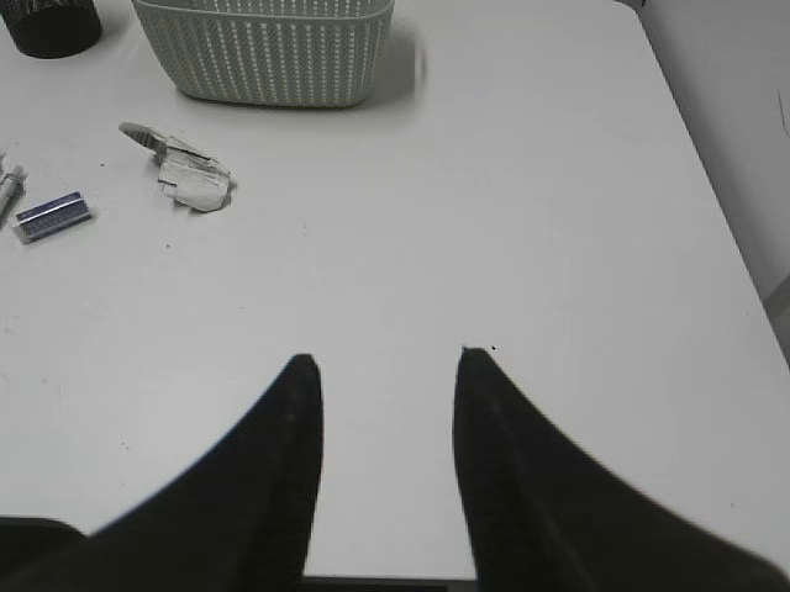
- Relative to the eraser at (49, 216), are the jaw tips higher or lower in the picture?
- The jaw tips are lower in the picture.
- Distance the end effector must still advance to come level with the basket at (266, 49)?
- I'd say 38.8 cm.
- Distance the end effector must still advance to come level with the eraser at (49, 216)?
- I'd say 29.8 cm.
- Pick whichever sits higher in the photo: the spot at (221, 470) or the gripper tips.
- In the photo, the gripper tips appear higher than the spot at (221, 470).
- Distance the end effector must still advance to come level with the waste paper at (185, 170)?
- I'd say 35.0 cm.
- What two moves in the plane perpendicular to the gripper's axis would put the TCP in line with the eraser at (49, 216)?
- You'd move 22.5 cm left and 6.2 cm down.
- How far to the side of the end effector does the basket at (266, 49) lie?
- Best guess: 8.7 cm left.
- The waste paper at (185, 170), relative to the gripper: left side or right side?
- It's left for the waste paper at (185, 170).
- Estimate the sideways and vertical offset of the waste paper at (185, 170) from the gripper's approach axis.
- It's 14.7 cm left and 4.5 cm down.
